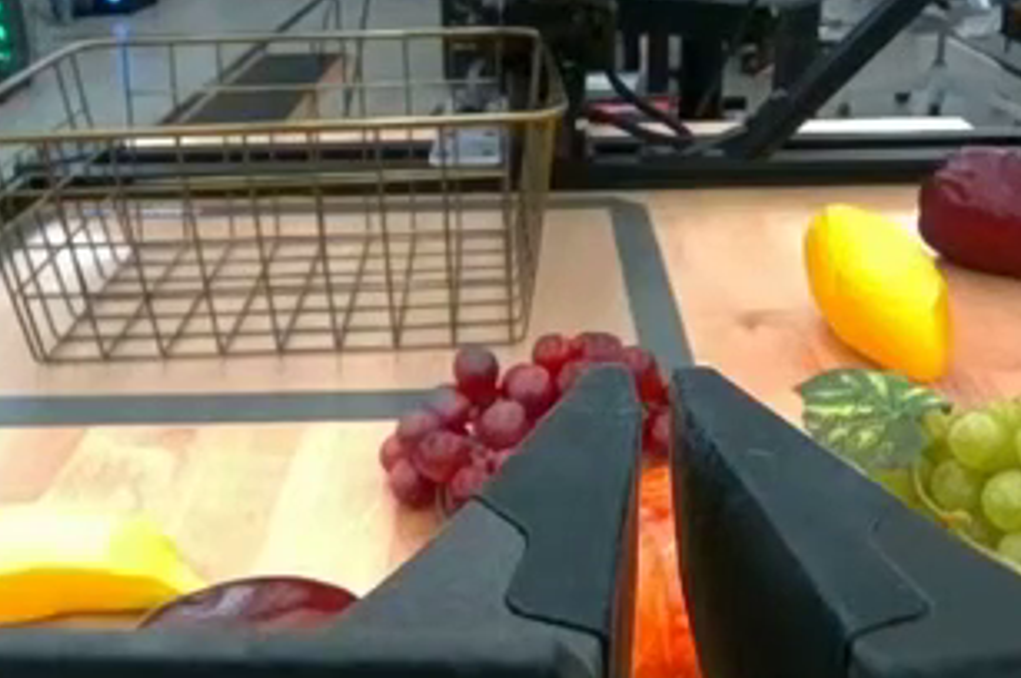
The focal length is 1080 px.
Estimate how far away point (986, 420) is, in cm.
35.2
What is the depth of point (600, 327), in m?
0.549
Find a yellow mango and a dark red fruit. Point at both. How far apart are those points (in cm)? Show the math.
Yellow mango: pixel (879, 284), depth: about 48.8 cm
Dark red fruit: pixel (473, 360), depth: about 41.7 cm
Difference across the image: about 18.1 cm
Depth difference = 48.8 - 41.7 = 7.1 cm
Total distance = sqrt(difference across the image^2 + depth difference^2) = sqrt(18.1^2 + 7.1^2) = 19.4 cm
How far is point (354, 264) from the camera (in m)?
0.631
